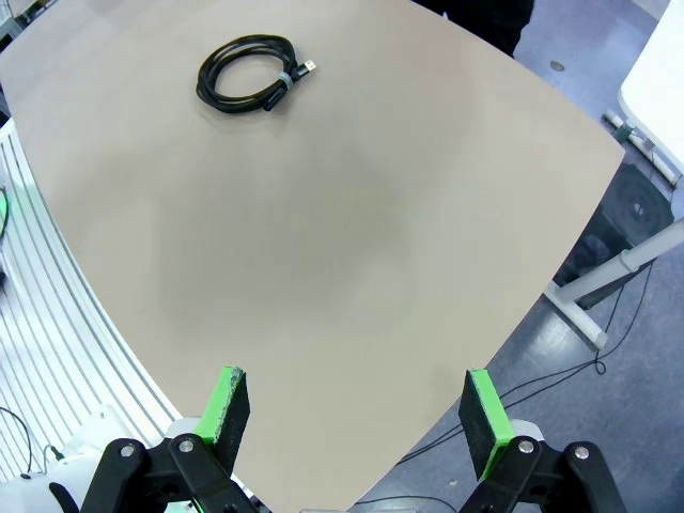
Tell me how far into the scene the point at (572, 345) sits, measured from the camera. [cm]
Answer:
121.0 centimeters
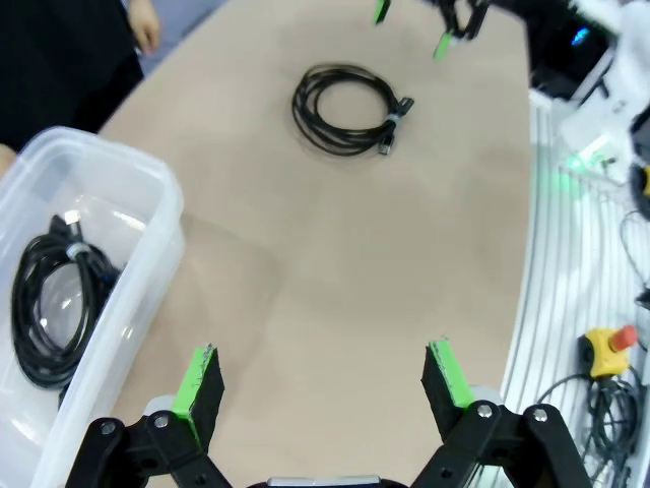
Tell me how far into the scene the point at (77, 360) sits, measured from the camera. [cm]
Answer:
26.5 centimeters
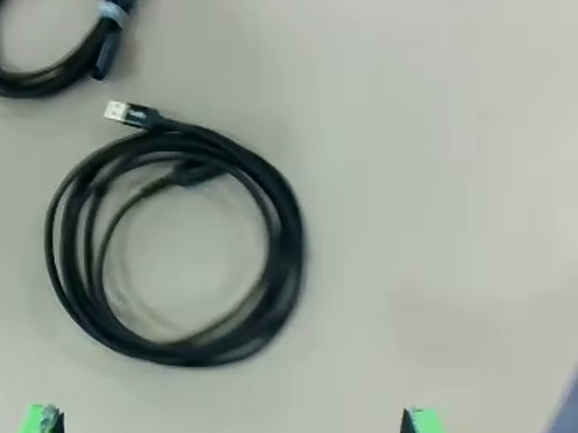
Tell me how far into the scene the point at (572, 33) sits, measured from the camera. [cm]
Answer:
37.5 centimeters
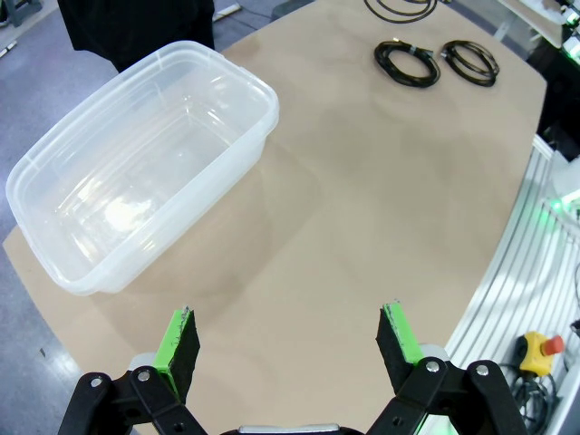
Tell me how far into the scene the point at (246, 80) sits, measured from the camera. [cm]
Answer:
38.4 centimeters
